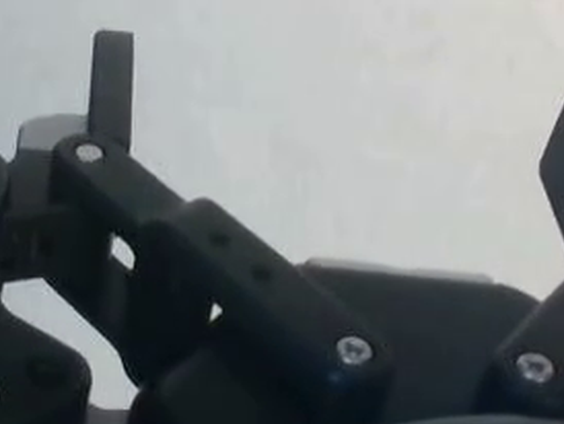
Query: depth of the point at 410,138
Reply in plain English.
Result: About 0.601 metres from the camera.
Query: Could you estimate how far the point at 439,219 is from the camera? Reply in plain English.
Result: It's roughly 0.635 metres from the lens.
Query: How far into the scene is the point at 355,91, counting from the camera? Reply in plain English.
Result: Maybe 0.581 metres.
Query: the depth at the point at 108,406? Reply in plain English.
Result: The camera is 0.714 metres from the point at 108,406.
